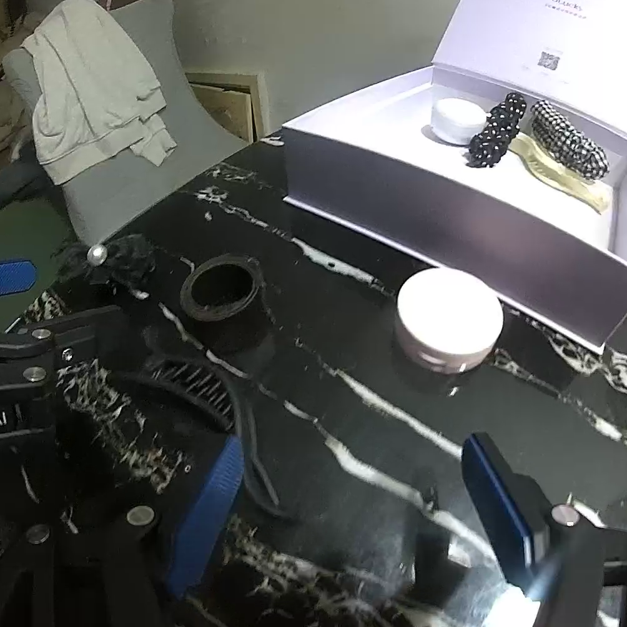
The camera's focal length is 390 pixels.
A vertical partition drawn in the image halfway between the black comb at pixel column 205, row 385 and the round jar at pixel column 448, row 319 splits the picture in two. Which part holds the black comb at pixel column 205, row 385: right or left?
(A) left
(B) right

(A) left

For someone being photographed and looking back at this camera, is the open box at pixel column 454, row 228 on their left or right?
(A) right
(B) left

(B) left

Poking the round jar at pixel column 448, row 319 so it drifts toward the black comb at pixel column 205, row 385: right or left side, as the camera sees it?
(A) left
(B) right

(B) right

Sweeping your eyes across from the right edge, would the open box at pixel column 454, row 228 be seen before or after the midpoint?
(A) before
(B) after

(A) before

